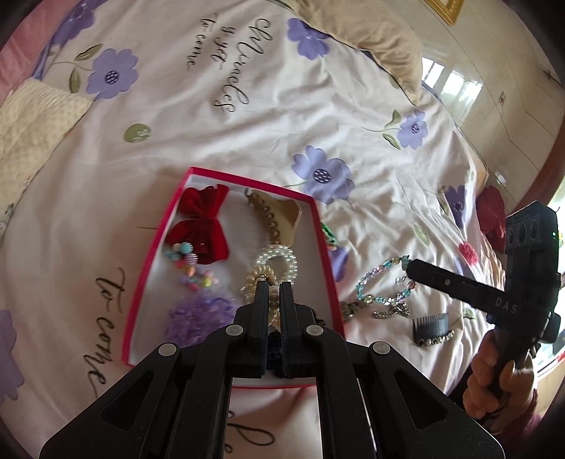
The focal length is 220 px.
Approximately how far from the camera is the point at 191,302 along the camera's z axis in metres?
0.178

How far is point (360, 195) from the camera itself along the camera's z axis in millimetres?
466

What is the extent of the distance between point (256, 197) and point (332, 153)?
29.0cm

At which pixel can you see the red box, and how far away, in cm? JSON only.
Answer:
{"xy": [154, 248], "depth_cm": 20.9}

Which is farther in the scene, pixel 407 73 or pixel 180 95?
pixel 407 73

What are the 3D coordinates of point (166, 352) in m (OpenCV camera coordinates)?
(-0.038, 0.043, 0.063)

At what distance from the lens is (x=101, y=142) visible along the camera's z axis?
0.930ft

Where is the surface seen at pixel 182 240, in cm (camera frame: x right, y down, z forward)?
(-10.5, 0.9, 23.9)

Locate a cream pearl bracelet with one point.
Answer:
[263, 275]

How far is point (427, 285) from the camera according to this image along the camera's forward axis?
0.465ft

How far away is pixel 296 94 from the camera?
446 mm

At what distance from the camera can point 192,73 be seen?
0.355m

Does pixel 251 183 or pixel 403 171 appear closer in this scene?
pixel 251 183

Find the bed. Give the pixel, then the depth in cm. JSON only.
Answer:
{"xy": [247, 124], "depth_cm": 42.0}

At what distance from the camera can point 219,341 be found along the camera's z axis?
0.071m

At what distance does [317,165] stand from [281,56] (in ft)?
0.912

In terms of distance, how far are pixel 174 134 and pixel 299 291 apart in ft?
1.139

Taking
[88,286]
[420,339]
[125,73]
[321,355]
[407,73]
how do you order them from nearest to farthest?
[321,355], [88,286], [420,339], [125,73], [407,73]

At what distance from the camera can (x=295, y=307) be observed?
96mm

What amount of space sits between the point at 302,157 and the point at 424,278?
1.230 feet
